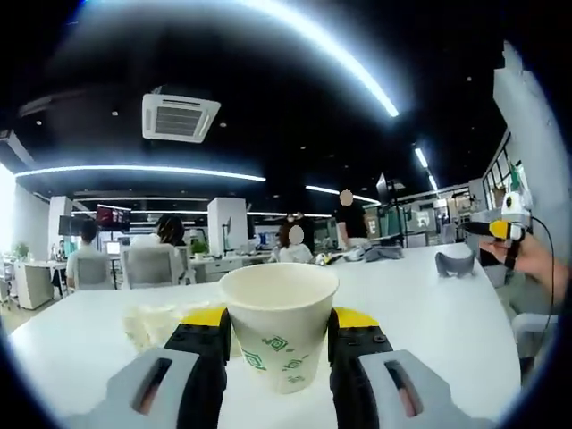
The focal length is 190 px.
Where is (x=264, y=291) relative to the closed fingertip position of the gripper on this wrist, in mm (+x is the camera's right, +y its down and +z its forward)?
(-9, -7, -7)

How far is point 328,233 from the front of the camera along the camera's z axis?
542.7 centimetres

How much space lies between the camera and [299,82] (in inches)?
71.17

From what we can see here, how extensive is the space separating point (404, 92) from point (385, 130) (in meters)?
0.98

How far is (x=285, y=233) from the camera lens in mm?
2063

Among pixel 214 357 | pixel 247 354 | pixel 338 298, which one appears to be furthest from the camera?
pixel 338 298

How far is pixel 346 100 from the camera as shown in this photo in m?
2.10

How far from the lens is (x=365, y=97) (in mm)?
1991

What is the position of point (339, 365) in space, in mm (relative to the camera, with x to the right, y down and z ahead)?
(23, 59, 60)

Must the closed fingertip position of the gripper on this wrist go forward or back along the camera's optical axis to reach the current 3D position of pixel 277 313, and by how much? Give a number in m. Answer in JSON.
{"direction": "back", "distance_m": 0.046}

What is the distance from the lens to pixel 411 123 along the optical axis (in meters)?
2.35

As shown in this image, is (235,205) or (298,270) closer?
(298,270)

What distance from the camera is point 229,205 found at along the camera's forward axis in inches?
236.88

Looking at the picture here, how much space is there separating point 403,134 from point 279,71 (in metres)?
2.54

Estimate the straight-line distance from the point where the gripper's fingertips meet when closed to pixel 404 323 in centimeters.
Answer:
33.4

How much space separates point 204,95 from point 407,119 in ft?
10.02

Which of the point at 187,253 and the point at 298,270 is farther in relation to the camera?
the point at 187,253

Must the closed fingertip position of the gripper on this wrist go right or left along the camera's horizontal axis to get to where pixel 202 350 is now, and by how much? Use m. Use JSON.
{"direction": "left", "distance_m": 0.033}

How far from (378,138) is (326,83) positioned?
1.68 meters

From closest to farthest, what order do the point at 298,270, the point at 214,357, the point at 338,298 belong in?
1. the point at 214,357
2. the point at 298,270
3. the point at 338,298

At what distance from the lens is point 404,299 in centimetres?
40.7

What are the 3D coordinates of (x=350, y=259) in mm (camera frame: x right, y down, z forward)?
(497, 260, 1318)

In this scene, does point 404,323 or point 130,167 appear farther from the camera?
point 130,167

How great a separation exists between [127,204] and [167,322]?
6.28m

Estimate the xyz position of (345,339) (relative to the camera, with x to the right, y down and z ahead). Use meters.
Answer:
(0.029, 0.054, 0.074)

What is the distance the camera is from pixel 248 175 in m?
4.34

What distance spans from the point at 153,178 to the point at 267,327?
5.05 meters
